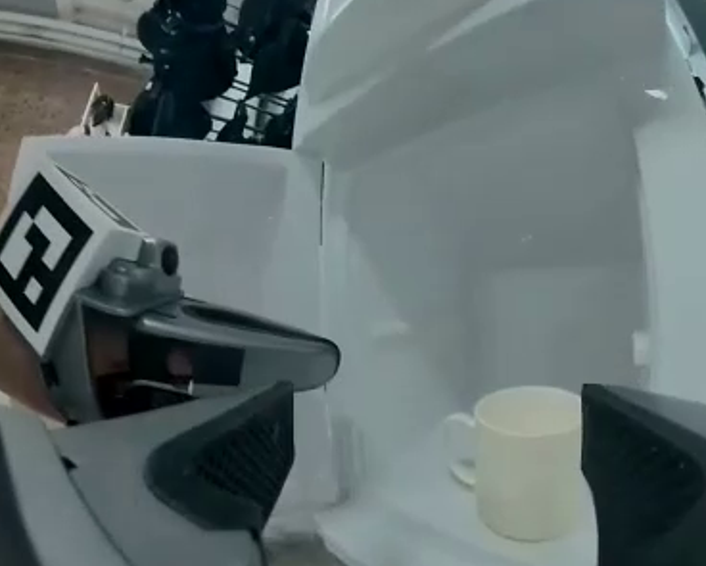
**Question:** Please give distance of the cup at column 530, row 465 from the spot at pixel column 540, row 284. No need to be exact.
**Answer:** 18 cm.

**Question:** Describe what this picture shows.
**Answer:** A cream mug stands on a pale surface inside a white, box-like space, with dark gripper jaws in the foreground and another gripper-like device bearing a black-and-white square marker on the left.

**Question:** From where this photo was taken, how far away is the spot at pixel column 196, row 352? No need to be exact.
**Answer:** 14 cm.

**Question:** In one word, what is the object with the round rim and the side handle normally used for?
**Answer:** Drinking

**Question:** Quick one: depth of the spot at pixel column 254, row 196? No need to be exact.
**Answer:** 26 cm.

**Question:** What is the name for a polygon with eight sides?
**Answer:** An octagon

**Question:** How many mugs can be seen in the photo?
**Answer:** There is one mug.

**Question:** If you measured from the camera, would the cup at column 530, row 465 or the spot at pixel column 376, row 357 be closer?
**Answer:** The cup at column 530, row 465.

